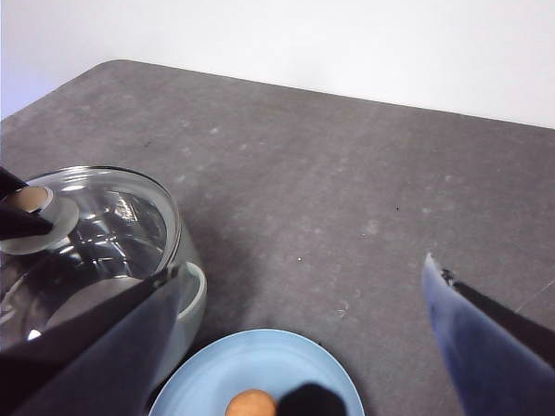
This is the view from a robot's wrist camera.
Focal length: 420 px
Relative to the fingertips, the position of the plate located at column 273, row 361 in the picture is lower.
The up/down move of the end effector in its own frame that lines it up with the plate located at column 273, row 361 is 0.246m down.
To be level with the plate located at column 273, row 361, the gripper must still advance 0.228m.
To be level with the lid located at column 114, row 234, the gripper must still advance 0.329m.
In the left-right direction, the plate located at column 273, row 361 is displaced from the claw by 0.032m left.
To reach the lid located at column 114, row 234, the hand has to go left.
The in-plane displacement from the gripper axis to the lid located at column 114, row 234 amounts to 0.222m left and 0.149m down.
